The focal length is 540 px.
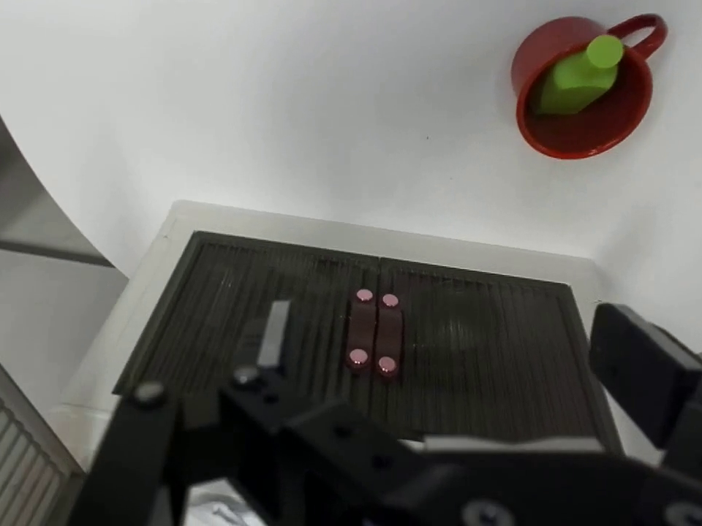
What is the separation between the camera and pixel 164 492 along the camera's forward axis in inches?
3.36

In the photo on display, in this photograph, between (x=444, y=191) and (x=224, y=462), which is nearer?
(x=224, y=462)

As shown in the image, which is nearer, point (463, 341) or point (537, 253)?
point (463, 341)

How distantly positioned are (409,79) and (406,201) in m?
0.12

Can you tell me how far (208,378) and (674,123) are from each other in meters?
0.44

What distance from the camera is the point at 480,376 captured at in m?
0.44

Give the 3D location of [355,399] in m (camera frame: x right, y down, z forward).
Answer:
(0.004, 0.108, 0.420)

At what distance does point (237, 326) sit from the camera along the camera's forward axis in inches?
18.18

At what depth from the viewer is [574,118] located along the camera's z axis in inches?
16.46

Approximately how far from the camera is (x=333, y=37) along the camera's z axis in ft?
1.47

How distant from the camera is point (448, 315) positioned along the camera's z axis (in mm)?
484

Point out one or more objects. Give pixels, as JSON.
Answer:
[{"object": "white scrap", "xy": [220, 506]}]

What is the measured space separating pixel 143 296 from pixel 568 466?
44.3 centimetres

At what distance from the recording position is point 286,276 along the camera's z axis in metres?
0.51

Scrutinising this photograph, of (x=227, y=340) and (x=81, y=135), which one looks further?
(x=81, y=135)

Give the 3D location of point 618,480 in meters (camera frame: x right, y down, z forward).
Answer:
(0.044, 0.036, 0.090)

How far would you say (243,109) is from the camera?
500 mm

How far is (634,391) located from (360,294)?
0.36 meters
